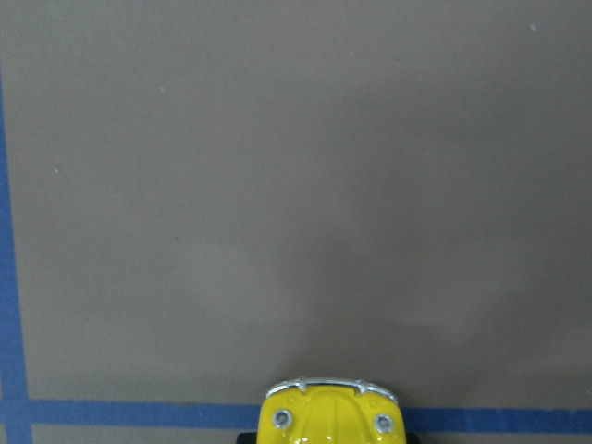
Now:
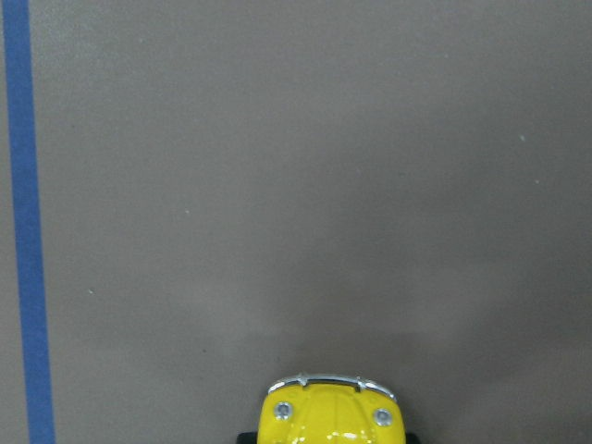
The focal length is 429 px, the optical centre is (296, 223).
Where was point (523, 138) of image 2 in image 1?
[540, 30]
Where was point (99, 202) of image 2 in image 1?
[69, 74]
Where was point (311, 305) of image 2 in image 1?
[294, 201]
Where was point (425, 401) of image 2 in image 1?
[404, 306]
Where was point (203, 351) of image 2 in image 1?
[179, 242]
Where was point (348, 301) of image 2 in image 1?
[333, 199]
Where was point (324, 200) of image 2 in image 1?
[315, 87]
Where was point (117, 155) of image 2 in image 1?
[89, 22]
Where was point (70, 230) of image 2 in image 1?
[38, 105]
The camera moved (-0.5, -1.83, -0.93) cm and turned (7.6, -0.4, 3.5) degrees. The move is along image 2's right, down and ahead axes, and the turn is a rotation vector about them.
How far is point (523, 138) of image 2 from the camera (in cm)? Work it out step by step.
Match in image 1: (540, 30)
Lens distortion: small
With the camera's turn undone = (540, 30) rotated by (-7.6, 0.4, -3.5) degrees = (522, 81)
Shift in y = 81 - 138 = -57 px
Pixels from centre = 81 - 223 = -142 px
Depth = (focal length * move down - pixels from centre * move ahead) / shift = (429 * (-1.83) - (-142) * (-0.93)) / (-57) = (-785.07 - 132.06) / (-57) = -917.13 / (-57) = 16.1 cm
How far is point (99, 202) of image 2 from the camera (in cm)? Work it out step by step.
Match in image 1: (69, 74)
Lens distortion: small
With the camera's turn undone = (69, 74) rotated by (-7.6, 0.4, -3.5) degrees = (74, 149)
Shift in y = 149 - 202 = -53 px
Pixels from centre = 149 - 223 = -74 px
Depth = (focal length * move down - pixels from centre * move ahead) / shift = (429 * (-1.83) - (-74) * (-0.93)) / (-53) = (-785.07 - 68.82) / (-53) = -853.89 / (-53) = 16.1 cm
